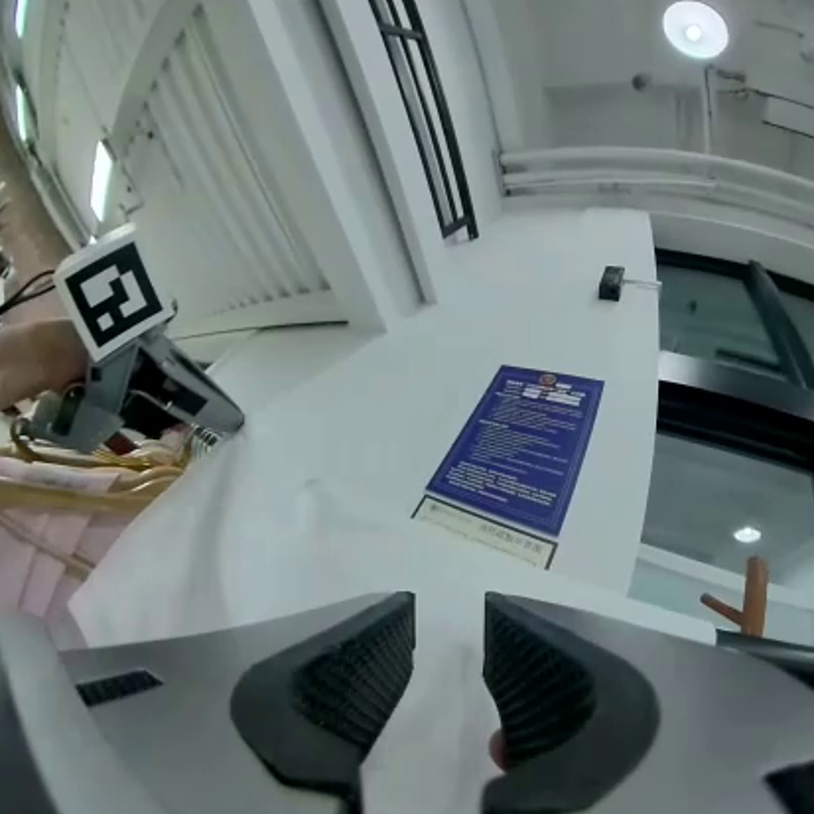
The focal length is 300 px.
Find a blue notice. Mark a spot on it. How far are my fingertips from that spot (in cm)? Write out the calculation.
Where the fingertips would meet: pixel (426, 587), depth ≈ 10.7 cm
Blue notice: pixel (515, 444), depth ≈ 67.5 cm
Forward = object depth - fingertip depth = 67.5 - 10.7 = 56.8 cm
Right of the fingertips ≈ 16.9 cm
Down from the fingertips ≈ -5.8 cm
Distance = sqrt(forward^2 + right^2 + down^2) = sqrt(56.8^2 + 16.9^2 + (-5.8)^2) = 59.5 cm
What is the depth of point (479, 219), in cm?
212.8
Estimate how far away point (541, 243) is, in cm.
157.5
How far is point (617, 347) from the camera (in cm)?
81.2
